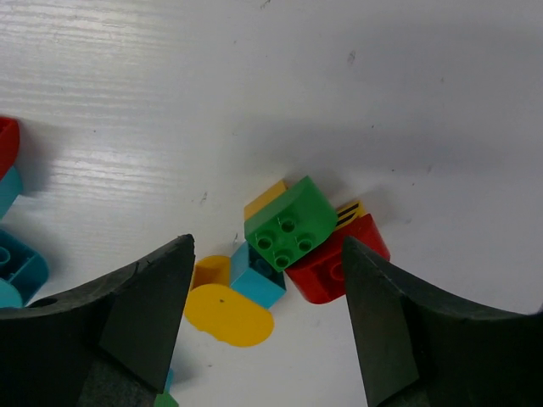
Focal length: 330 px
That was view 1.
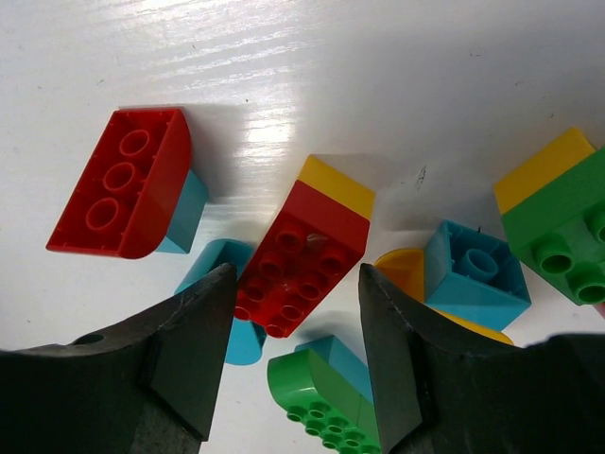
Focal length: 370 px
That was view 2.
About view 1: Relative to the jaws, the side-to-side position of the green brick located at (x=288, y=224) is 1 centimeter right.
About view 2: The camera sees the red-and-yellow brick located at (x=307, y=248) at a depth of 13 centimeters.
